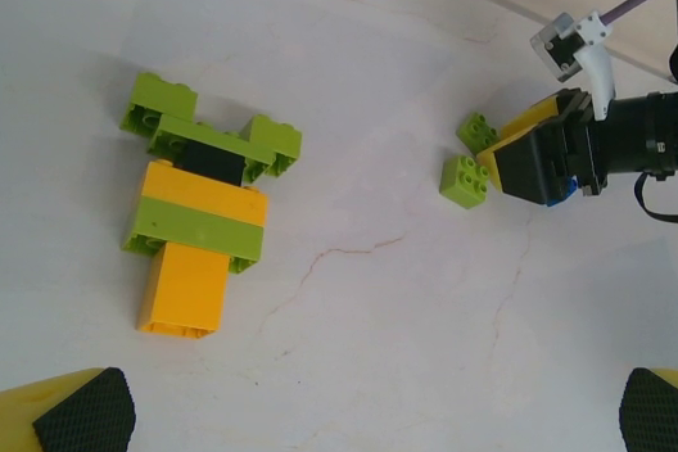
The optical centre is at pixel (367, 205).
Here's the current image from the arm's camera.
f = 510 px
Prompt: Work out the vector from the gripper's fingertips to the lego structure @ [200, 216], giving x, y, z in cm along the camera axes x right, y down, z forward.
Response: (-8.4, -3.0, 15.5)

